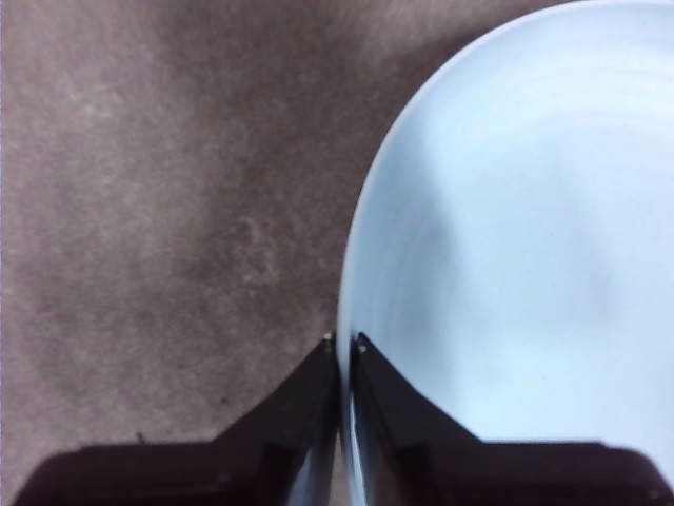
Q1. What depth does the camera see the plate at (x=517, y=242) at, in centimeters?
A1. 16.2cm

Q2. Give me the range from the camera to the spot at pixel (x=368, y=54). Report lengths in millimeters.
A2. 167mm

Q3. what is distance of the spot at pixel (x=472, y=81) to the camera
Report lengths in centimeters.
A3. 14.8cm

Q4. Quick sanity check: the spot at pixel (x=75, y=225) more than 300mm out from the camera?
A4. No

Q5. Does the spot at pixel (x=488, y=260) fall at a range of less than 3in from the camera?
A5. No

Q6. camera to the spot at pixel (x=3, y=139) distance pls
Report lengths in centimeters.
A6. 16.7cm

